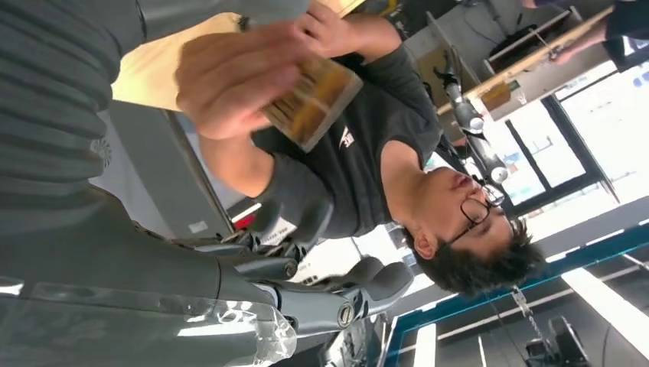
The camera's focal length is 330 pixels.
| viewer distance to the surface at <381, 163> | 772 mm |
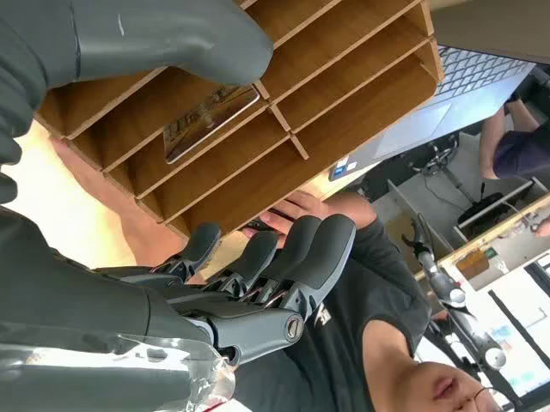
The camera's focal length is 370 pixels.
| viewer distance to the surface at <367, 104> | 245 mm |
